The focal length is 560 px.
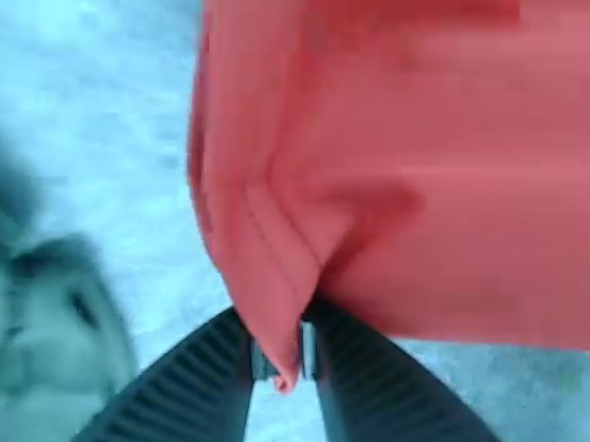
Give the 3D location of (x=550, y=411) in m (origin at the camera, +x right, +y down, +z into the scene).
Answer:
(0.103, 0.077, 0.225)

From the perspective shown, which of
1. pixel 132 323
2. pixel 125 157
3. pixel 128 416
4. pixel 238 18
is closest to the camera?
pixel 128 416

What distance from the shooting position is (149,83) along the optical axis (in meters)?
0.161

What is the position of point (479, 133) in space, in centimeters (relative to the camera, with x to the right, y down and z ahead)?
(5.1, -2.4, 15.5)

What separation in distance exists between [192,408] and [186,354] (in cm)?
1.4

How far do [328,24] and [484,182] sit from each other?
62mm

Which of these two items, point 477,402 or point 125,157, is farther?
point 477,402

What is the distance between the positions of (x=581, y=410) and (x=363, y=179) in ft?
0.477

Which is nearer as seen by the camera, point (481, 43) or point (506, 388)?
point (481, 43)

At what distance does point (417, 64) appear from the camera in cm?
15.0

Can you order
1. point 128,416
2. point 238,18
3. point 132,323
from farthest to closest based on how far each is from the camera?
point 132,323 → point 238,18 → point 128,416

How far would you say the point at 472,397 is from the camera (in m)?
0.222

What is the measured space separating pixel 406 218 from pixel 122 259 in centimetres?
9.4

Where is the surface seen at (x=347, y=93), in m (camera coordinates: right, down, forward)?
(0.014, -0.035, 0.154)

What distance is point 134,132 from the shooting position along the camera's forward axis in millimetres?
168

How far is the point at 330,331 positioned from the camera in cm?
12.0

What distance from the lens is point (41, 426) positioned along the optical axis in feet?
0.714

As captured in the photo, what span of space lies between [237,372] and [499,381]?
148mm

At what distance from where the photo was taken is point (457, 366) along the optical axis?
214 millimetres

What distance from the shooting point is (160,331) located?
0.204 metres

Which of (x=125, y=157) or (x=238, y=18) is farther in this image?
(x=125, y=157)

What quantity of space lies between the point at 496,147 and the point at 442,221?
0.026 meters

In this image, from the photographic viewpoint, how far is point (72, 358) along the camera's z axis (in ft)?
0.666
